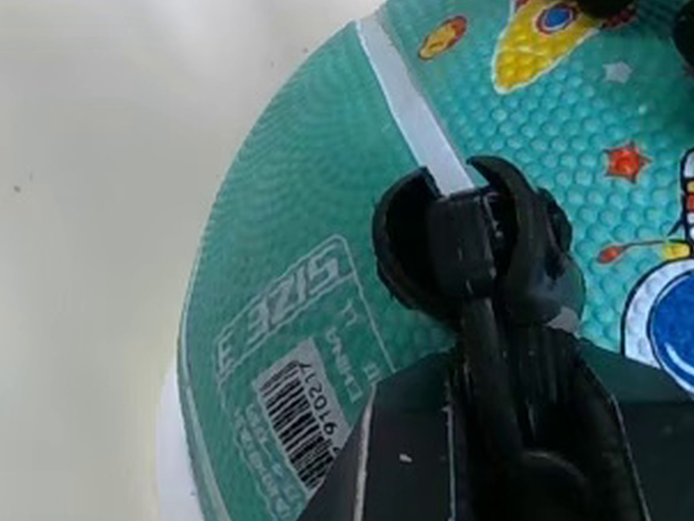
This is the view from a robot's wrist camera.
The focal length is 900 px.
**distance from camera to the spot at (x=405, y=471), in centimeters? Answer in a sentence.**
The range from the camera to the spot at (x=405, y=471) is 7.2 cm.

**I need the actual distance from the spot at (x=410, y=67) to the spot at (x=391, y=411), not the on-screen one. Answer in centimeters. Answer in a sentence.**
The distance of the spot at (x=410, y=67) from the spot at (x=391, y=411) is about 6.7 cm.

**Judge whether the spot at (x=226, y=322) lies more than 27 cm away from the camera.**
no

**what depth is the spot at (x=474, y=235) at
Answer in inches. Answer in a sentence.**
The distance from the camera to the spot at (x=474, y=235) is 3.8 in.

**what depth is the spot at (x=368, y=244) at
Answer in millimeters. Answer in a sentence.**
Measured from the camera, the spot at (x=368, y=244) is 122 mm away.

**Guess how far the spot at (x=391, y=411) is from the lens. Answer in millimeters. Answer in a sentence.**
The spot at (x=391, y=411) sits 81 mm from the camera.

